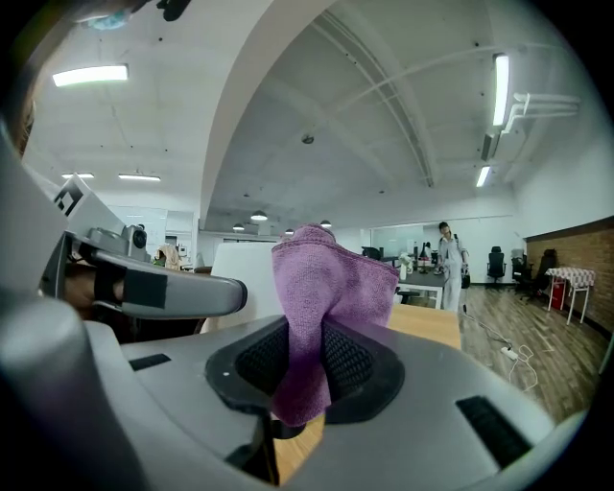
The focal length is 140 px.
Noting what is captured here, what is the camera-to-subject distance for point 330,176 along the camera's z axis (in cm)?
468.8

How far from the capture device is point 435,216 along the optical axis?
4.147 metres

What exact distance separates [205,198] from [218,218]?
4.915m

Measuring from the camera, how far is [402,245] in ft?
18.616

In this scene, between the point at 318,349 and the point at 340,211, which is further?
the point at 340,211

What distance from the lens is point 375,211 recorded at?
5.976 metres

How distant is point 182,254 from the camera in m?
5.385

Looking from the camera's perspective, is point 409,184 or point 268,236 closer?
point 409,184

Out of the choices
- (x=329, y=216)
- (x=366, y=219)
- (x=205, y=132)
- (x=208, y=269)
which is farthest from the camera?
(x=329, y=216)

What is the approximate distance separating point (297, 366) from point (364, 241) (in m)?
7.372

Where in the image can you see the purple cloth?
(321, 288)

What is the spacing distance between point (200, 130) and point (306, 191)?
4.288 meters

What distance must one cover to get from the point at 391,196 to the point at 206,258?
9.368 meters

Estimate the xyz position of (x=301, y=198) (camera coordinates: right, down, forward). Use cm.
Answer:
(-15.6, -215.2, 659.1)

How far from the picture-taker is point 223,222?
22.843 feet

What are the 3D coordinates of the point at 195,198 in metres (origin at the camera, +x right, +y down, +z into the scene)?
(-3.888, -1.661, 4.272)

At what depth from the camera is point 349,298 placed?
0.092 metres

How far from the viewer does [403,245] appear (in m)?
5.629
